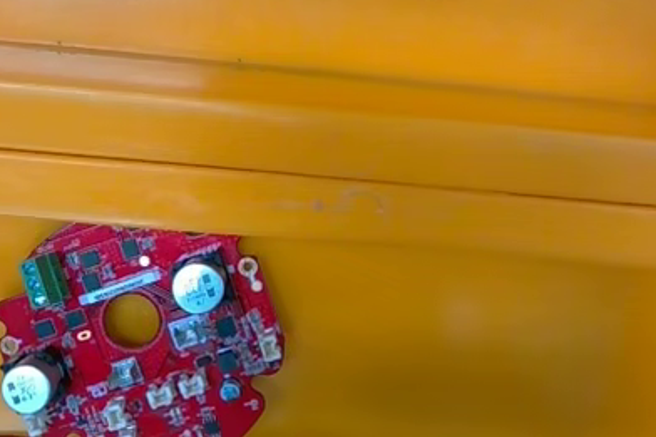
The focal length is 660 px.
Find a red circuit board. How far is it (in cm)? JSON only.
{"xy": [154, 407], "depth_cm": 21.3}
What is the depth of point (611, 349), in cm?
23.2
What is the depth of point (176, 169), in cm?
14.6
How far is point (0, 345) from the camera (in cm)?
22.3
